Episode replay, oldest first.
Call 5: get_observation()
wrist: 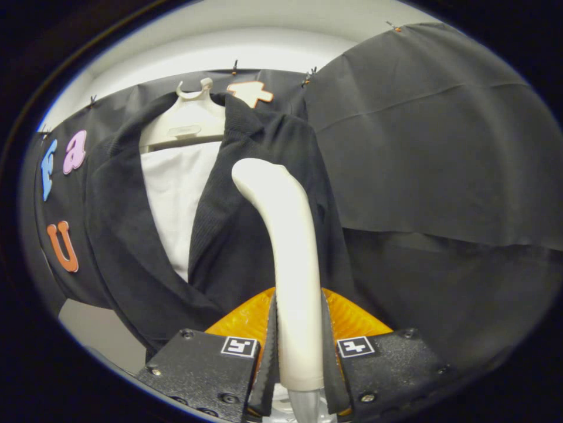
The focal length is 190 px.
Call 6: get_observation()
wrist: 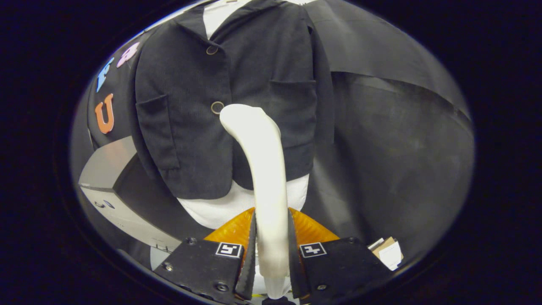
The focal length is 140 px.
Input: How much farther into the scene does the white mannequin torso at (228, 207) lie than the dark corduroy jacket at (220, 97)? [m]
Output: 0.108 meters
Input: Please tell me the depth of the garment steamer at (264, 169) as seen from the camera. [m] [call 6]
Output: 0.124 meters
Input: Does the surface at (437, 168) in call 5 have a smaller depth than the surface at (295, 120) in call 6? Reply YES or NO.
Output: NO
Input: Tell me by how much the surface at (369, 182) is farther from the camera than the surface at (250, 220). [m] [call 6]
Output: 0.350 meters
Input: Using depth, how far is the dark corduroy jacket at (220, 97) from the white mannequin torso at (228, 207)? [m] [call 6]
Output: 0.275 meters
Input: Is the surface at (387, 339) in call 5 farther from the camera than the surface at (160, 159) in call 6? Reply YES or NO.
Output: NO
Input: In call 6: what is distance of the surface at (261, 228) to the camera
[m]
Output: 0.104 meters
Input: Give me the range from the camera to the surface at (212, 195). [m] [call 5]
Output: 0.212 meters
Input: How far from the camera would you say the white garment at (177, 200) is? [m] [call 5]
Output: 0.218 meters
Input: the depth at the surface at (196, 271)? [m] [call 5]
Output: 0.213 meters
